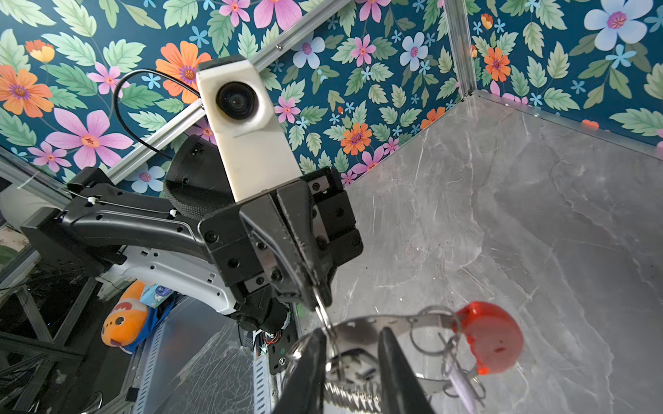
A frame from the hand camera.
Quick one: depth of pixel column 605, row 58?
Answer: The depth is 381 millimetres.
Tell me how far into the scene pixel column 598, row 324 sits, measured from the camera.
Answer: Close to 303 millimetres.
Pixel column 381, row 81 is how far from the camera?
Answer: About 677 millimetres.
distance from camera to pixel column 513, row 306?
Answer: Close to 364 millimetres.
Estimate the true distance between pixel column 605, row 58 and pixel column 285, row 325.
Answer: Roughly 781 millimetres.
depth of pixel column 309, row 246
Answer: 119 millimetres, roughly.
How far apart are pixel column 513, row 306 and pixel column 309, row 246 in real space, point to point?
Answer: They're about 403 millimetres apart.
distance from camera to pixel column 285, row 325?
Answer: It's roughly 567 millimetres from the lens.
